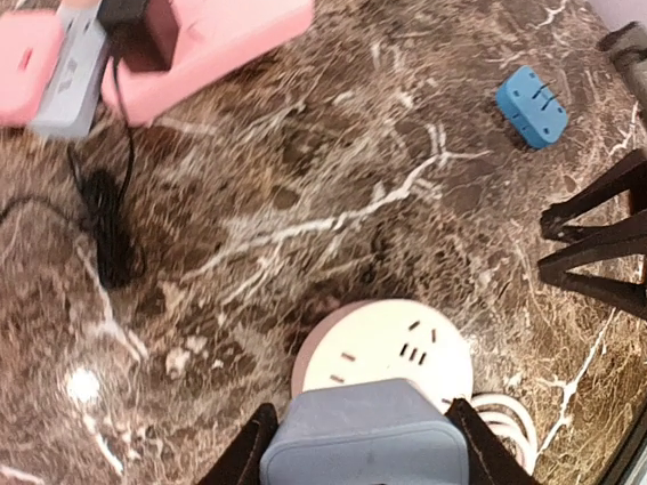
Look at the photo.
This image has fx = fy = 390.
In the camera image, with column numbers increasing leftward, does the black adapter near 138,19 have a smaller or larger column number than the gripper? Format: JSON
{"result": "larger"}
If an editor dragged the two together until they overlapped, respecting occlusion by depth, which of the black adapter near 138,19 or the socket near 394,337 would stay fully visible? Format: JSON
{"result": "the black adapter"}
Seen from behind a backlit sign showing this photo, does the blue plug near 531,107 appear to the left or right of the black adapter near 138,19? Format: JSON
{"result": "left"}
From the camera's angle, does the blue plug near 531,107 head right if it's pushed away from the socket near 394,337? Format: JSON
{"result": "yes"}
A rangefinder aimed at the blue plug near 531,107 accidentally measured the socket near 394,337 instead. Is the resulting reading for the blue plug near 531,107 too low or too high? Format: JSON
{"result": "too low"}
